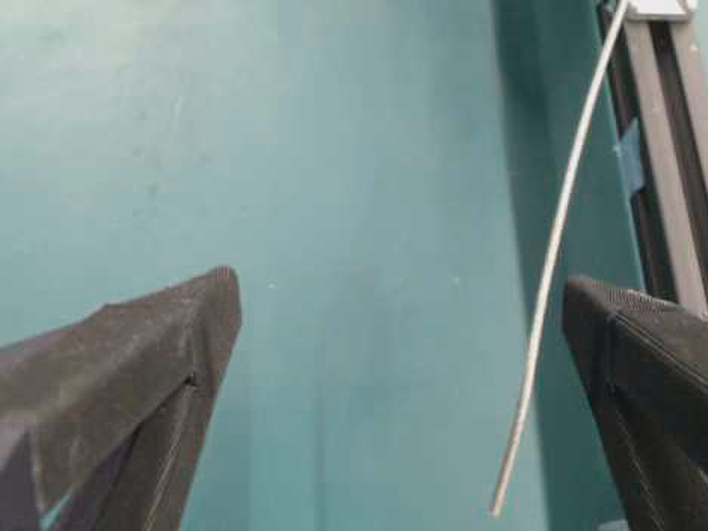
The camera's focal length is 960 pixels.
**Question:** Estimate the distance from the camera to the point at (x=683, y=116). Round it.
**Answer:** 25 centimeters

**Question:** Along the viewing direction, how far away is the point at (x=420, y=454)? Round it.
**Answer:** 24 centimeters

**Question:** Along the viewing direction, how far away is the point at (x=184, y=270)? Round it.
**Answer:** 26 centimeters

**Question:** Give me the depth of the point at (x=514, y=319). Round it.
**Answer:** 25 centimeters

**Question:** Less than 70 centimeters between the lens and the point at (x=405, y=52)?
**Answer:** yes

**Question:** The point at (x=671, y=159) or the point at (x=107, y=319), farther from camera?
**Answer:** the point at (x=671, y=159)

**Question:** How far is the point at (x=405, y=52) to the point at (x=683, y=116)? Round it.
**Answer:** 9 centimeters

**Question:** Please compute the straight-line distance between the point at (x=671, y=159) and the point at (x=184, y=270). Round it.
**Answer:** 13 centimeters

